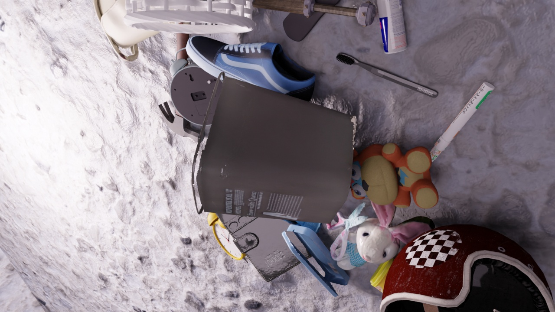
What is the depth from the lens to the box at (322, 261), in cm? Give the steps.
Edges: (290, 223), (343, 285)
Actual size across the view ≈ 16.4 cm
Size in pixels = √((343 − 290)² + (285 − 223)²) = 82 px
Focal length ≈ 400 px
Distance from the camera = focal length × actual size / size in pixels = 400 × 16.4 / 82 = 80.0 cm
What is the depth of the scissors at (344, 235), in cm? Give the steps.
Edges: (365, 202), (331, 256)
Actual size across the view ≈ 11.6 cm
Size in pixels = √((365 − 331)² + (256 − 202)²) = 64 px
Distance from the camera = focal length × actual size / size in pixels = 400 × 11.6 / 64 = 72.5 cm
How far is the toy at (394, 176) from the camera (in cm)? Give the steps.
Edges: (351, 191), (437, 191)
Actual size across the view ≈ 14.2 cm
Size in pixels = 437 − 351 = 86 px
Distance from the camera = focal length × actual size / size in pixels = 400 × 14.2 / 86 = 66.0 cm
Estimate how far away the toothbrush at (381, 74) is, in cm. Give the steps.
Edges: (336, 55), (438, 94)
Actual size across the view ≈ 16.9 cm
Size in pixels = √((438 − 336)² + (94 − 55)²) = 109 px
Distance from the camera = focal length × actual size / size in pixels = 400 × 16.9 / 109 = 62.0 cm
